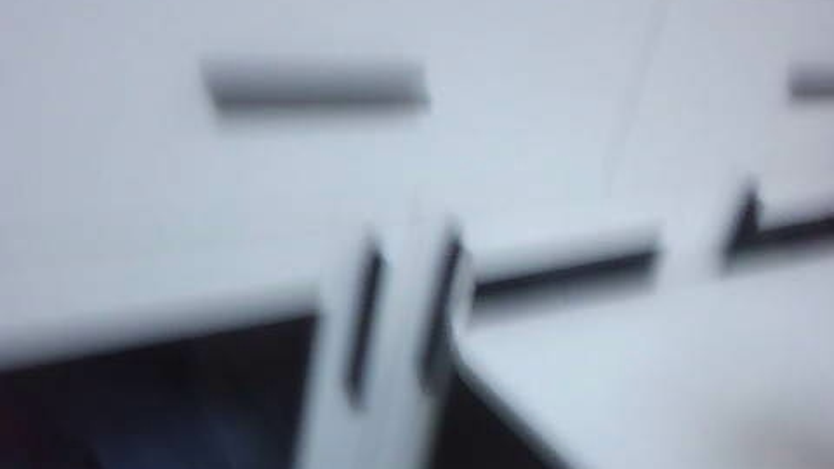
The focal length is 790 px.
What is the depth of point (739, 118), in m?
0.76
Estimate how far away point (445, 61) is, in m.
0.54
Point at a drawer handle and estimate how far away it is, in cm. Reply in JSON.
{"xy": [282, 85], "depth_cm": 48.0}
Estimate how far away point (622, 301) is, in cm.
73.5
